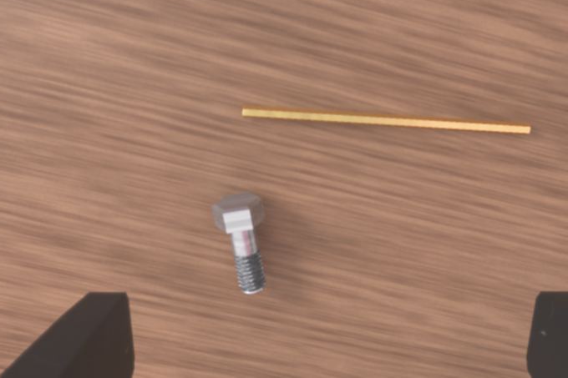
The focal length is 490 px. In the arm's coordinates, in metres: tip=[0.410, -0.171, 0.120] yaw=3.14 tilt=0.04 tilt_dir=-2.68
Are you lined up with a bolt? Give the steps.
Bolt: pixel (243, 236)
Spot straight below the gripper: (301, 213)
Error right in the image ≈ -0.017 m
Error up in the image ≈ -0.002 m
Image right, in the arm's axes = (cos(yaw), sin(yaw)) = (cos(3.14), sin(3.14)) = (-1.000, 0.002)
Image up, in the arm's axes = (-sin(yaw), cos(yaw)) = (-0.002, -1.000)
Move = error right * image right + error up * image up = -0.017 * (-1.000, 0.002) + (-0.002) * (-0.002, -1.000) = (0.017, 0.002) m
Goal = tip + move = (0.410, -0.171) + (0.017, 0.002) = (0.427, -0.169) m
Length of the move = sqrt(0.017^2 + 0.002^2) = 0.017 m
Lined up (within 0.02 m)? 0.017 < 0.02, so yes
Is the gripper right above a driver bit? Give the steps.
Driver bit: pixel (385, 119)
Spot straight below the gripper: (301, 213)
Error right in the image ≈ 0.023 m
Error up in the image ≈ 0.029 m
Image right, in the arm's axes = (cos(yaw), sin(yaw)) = (cos(3.14), sin(3.14)) = (-1.000, 0.002)
Image up, in the arm's axes = (-sin(yaw), cos(yaw)) = (-0.002, -1.000)
Move = error right * image right + error up * image up = 0.023 * (-1.000, 0.002) + 0.029 * (-0.002, -1.000) = (-0.023, -0.029) m
Goal = tip + move = (0.410, -0.171) + (-0.023, -0.029) = (0.387, -0.200) m
Length of the move = sqrt((-0.023)^2 + (-0.029)^2) = 0.037 m
Lined up (within 0.02 m)? 0.037 >= 0.02, so no
